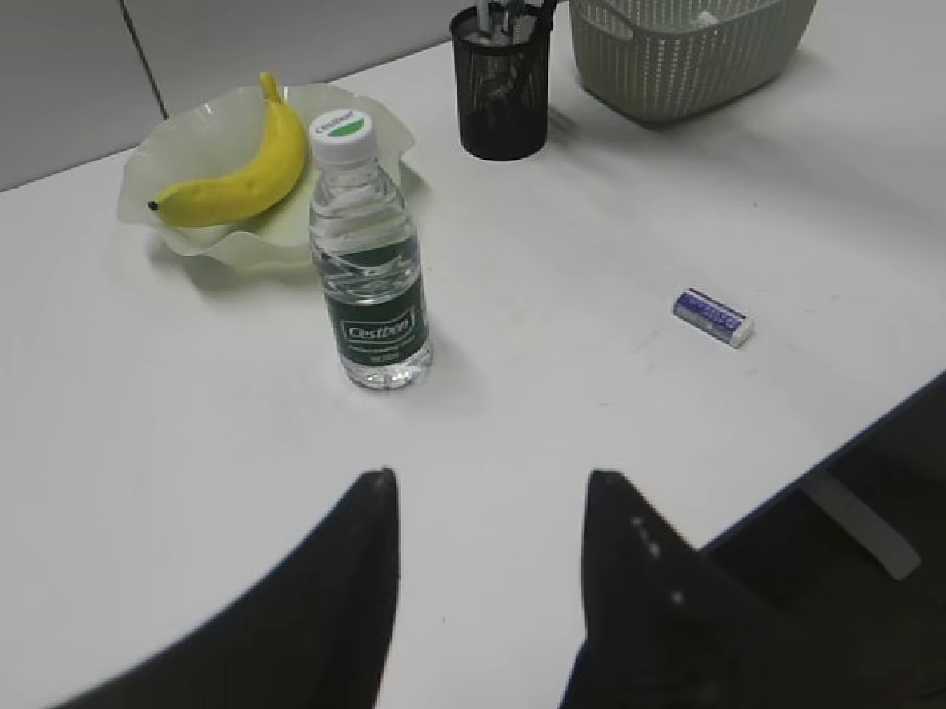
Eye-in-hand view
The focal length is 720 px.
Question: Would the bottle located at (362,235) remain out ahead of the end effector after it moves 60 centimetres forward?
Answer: No.

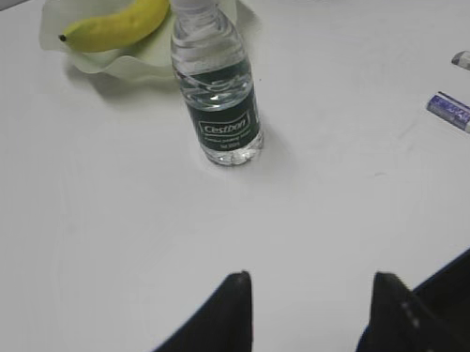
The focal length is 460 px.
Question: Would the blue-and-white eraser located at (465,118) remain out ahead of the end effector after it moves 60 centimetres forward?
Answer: No.

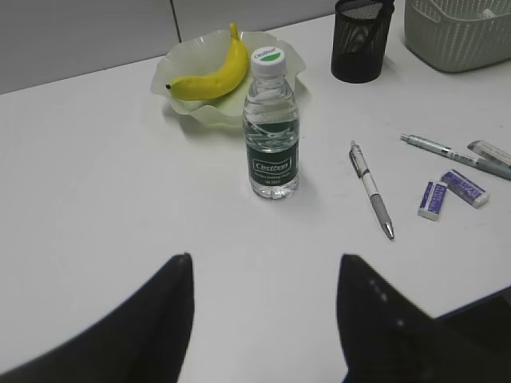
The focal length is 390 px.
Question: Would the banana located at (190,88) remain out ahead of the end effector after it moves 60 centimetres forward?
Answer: No.

